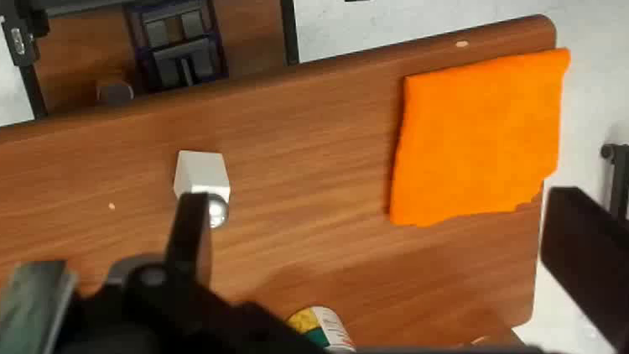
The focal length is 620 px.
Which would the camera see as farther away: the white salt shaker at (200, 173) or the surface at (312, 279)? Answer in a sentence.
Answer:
Between the white salt shaker at (200, 173) and the surface at (312, 279), the more distant from the lens is the surface at (312, 279).
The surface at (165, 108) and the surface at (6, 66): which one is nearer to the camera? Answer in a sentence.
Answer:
Comparing how far the surface at (165, 108) and the surface at (6, 66) are from the camera, the nearer is the surface at (165, 108).
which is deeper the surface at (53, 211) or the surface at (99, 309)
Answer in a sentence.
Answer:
Between the surface at (53, 211) and the surface at (99, 309), the one lying at greater depth is the surface at (53, 211).
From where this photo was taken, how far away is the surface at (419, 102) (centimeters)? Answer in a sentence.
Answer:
In this image, the depth of the surface at (419, 102) is roughly 53.3cm.
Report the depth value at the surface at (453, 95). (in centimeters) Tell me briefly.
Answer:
The camera is separated from the surface at (453, 95) by 54.2cm.
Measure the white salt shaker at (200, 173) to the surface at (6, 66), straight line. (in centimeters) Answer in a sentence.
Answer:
Measured point to point, the white salt shaker at (200, 173) and the surface at (6, 66) are 81.1cm apart.
